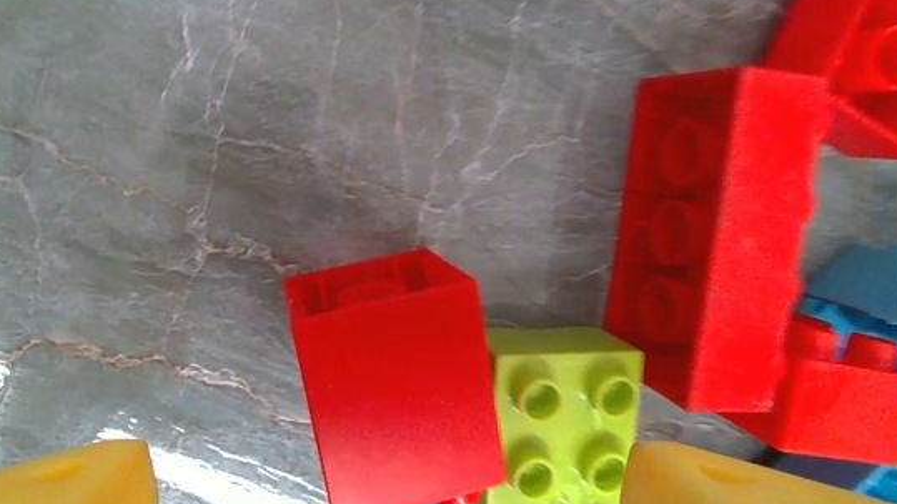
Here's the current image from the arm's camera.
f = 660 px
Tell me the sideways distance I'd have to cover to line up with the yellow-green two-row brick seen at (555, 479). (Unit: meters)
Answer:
0.033 m right
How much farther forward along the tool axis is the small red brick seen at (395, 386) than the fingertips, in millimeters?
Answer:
17 mm
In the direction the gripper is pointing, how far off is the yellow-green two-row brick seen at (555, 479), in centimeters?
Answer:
2.5 cm
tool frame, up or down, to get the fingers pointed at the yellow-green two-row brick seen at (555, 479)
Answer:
down
